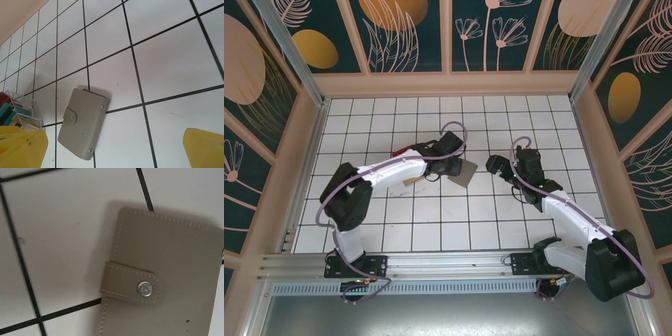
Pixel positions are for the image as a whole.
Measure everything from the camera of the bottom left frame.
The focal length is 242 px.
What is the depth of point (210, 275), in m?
0.167
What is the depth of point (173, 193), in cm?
18.3
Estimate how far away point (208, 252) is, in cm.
16.8
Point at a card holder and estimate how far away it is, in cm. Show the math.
Location: (161, 291)
Opposite edges: (100, 282), (213, 302)
Apparent span = sqrt((213 - 100)^2 + (302 - 282)^2) = 115 px
Actual span: about 7.9 cm
Distance from the camera = focal length * actual span / apparent span = 242 * 7.9 / 115 = 16.6 cm
